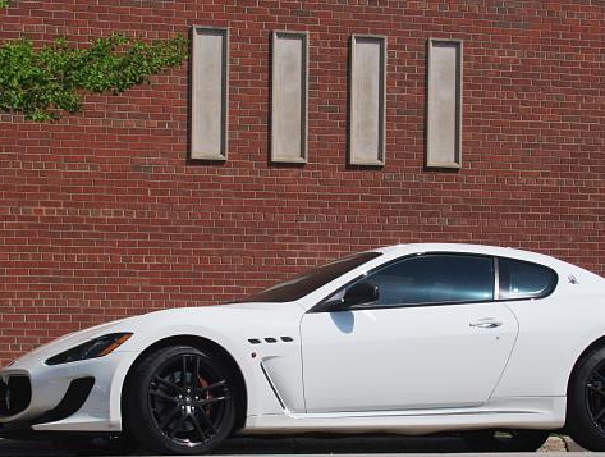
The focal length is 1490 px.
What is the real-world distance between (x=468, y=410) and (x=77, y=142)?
9.16 metres

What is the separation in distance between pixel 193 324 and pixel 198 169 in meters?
8.87

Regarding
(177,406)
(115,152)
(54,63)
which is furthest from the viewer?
(115,152)

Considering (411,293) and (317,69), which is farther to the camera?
(317,69)

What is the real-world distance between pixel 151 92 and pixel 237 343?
29.9ft

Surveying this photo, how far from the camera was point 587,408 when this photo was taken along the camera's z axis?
33.2 ft

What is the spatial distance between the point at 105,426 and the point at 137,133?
9.15 metres

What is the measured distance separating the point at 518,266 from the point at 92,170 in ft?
28.3

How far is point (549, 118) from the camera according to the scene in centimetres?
1938

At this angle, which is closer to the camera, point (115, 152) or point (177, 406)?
point (177, 406)

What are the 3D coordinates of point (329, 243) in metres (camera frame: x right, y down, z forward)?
(0.34, 0.19, 18.65)

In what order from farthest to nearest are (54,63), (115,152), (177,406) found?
1. (115,152)
2. (54,63)
3. (177,406)

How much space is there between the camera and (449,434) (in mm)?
10841

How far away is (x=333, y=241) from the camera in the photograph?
1867 centimetres

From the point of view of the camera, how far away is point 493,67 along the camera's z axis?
758 inches

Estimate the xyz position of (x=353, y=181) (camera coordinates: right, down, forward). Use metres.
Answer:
(0.65, -0.60, 18.76)

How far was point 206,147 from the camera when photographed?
18.4 m

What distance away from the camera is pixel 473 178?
1909 centimetres

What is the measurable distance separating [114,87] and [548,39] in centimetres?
651

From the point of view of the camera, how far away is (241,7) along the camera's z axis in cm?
1858

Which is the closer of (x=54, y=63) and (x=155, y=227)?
(x=54, y=63)

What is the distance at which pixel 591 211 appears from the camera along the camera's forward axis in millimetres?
19556

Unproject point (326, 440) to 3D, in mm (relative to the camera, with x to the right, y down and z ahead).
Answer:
(195, 1703, 11904)
